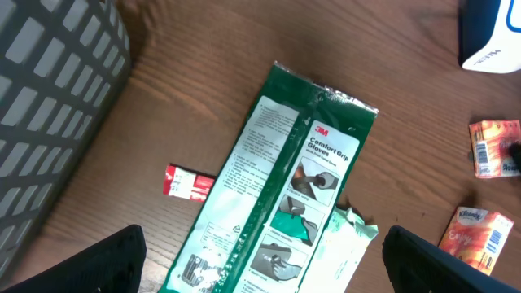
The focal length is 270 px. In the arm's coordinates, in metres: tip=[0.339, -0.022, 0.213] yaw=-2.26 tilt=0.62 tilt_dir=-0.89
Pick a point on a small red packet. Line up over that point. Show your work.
Small red packet: pixel (189, 184)
Where the gripper would land: (234, 204)
Offset right in the picture ~ -0.053 m
Offset up in the picture ~ 0.022 m
Picture right, in the arm's axes = (cos(yaw), sin(yaw)) = (cos(-2.26), sin(-2.26)) = (-0.636, -0.772)
Picture up, in the arm's axes = (-sin(yaw), cos(yaw)) = (0.772, -0.636)
Move = offset right * picture right + offset up * picture up = -0.053 * (-0.636, -0.772) + 0.022 * (0.772, -0.636) = (0.051, 0.027) m
New position = tip + move = (0.339, -0.022) + (0.051, 0.027) = (0.390, 0.005) m
Length of the move = sqrt(0.051**2 + 0.027**2) = 0.058 m
Lined up already (within 0.02 m)? 0.058 >= 0.02, so no
